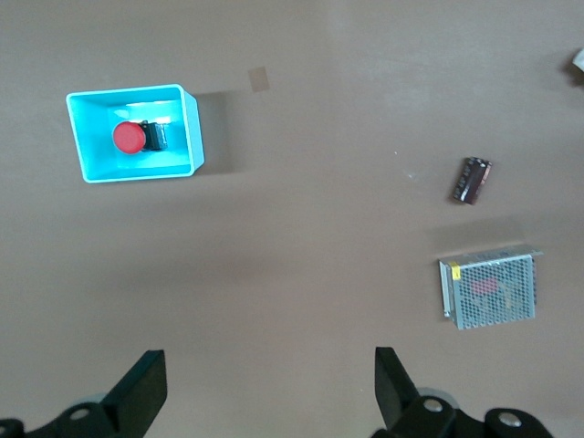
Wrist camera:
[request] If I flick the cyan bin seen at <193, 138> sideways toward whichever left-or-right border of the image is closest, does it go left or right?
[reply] left
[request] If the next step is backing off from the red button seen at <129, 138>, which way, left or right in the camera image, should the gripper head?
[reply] right
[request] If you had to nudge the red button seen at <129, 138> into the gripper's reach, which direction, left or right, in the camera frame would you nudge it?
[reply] right
